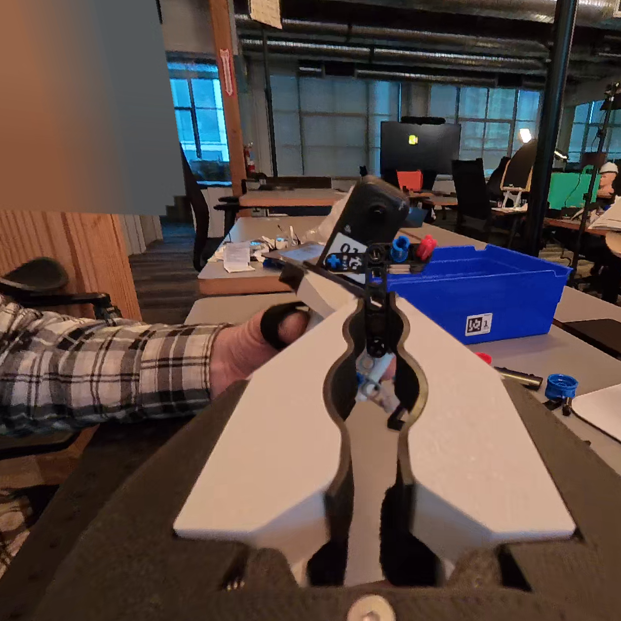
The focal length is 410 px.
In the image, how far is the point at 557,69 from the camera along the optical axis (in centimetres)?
97.3

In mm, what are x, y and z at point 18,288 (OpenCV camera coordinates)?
(-362, -22, 595)

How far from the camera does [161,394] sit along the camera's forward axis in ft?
1.234

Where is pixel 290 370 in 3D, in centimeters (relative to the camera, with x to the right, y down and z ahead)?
(-0.4, 1.5, 9.8)

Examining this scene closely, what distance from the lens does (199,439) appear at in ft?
0.267

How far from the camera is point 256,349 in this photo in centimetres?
33.7

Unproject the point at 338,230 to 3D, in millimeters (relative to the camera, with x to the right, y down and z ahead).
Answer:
(25, -60, 325)

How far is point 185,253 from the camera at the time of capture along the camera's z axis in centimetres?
529.3

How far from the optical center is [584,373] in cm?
44.9

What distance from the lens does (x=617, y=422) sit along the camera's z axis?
13.64 inches

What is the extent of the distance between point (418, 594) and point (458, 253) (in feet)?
2.384

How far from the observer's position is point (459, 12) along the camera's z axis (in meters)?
4.563

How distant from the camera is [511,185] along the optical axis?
306.3 cm

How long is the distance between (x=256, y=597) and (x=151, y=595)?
0.052 ft
